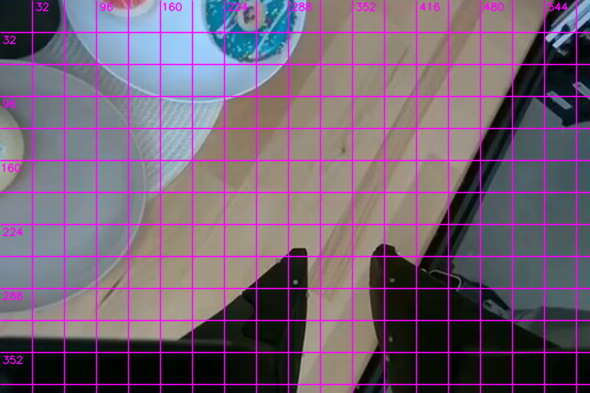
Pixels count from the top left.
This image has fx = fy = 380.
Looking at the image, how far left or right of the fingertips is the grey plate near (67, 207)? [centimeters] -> Approximately 19.0 cm left.
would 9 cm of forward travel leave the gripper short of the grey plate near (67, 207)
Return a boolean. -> True
